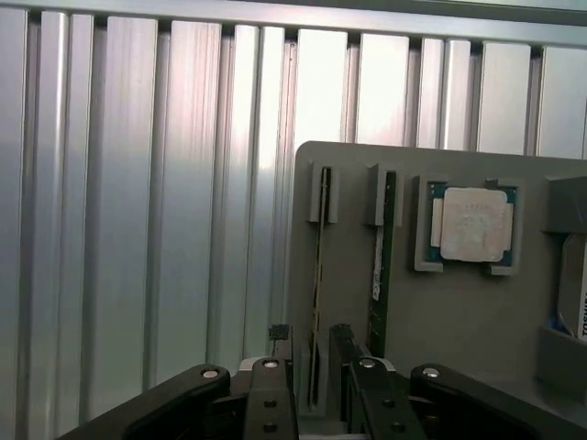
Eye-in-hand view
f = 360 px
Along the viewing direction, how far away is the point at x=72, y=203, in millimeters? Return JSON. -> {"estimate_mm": 225}
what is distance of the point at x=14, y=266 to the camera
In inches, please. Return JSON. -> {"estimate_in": 8.9}
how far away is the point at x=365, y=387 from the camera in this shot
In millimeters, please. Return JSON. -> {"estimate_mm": 92}
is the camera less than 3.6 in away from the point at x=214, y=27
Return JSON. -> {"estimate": false}
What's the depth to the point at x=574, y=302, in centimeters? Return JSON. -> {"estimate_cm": 20.8}
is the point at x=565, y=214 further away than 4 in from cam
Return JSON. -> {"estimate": true}
